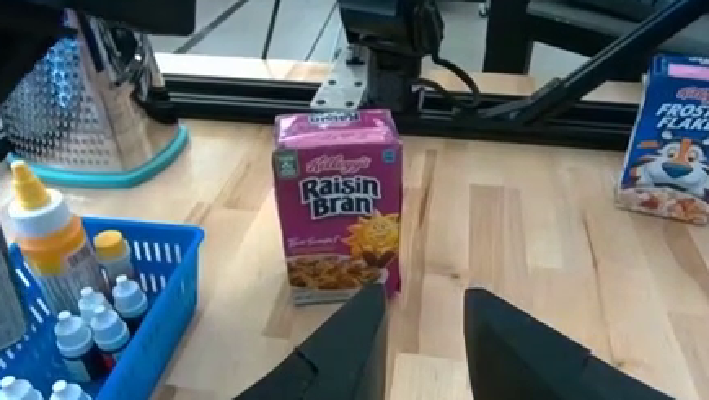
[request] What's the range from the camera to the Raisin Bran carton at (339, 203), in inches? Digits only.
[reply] 12
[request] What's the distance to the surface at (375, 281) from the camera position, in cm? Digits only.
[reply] 35
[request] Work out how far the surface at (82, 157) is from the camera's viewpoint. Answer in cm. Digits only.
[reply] 48
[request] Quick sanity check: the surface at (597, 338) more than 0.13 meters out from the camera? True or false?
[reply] True
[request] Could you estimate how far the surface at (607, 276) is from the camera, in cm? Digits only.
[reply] 37
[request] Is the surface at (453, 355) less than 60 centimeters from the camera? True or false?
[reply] True
